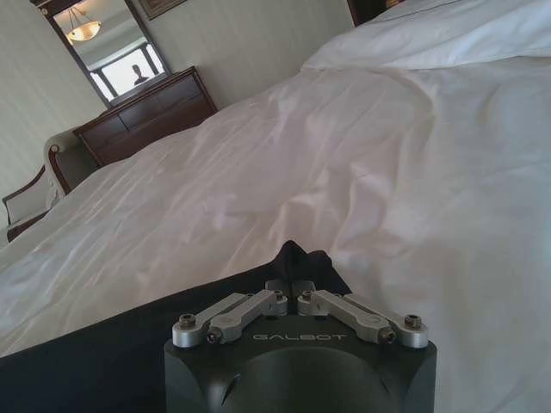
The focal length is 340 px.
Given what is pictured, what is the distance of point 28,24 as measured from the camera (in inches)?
111.81

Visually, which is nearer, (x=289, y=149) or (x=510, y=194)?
(x=510, y=194)

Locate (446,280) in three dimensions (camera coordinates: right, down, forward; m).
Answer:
(0.117, 0.048, 0.224)

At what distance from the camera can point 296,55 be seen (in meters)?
3.30

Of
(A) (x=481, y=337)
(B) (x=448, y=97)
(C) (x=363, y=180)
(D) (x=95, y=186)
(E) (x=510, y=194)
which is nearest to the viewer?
(A) (x=481, y=337)

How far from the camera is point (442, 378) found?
0.597ft

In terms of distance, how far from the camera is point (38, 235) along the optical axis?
0.89 m

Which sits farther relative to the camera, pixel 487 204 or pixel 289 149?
pixel 289 149

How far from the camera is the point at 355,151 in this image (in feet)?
1.52

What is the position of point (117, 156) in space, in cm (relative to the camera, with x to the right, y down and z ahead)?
(-133.8, -46.2, 290.4)

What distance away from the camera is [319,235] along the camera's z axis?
13.42 inches

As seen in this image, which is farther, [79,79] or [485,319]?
[79,79]

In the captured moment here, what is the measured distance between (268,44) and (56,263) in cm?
311.2

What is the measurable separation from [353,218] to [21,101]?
12.260ft

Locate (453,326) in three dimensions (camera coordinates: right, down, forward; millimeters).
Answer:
(109, 70, 200)

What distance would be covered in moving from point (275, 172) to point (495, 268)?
36.7cm

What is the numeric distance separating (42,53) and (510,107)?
3664 millimetres

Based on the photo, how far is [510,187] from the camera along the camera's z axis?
25.8cm

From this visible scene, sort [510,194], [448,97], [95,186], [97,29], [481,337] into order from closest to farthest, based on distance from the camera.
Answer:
1. [481,337]
2. [510,194]
3. [448,97]
4. [95,186]
5. [97,29]

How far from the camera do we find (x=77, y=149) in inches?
112.71

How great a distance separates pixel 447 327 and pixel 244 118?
918mm

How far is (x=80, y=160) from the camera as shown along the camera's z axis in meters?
2.93

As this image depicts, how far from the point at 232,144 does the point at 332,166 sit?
387 mm
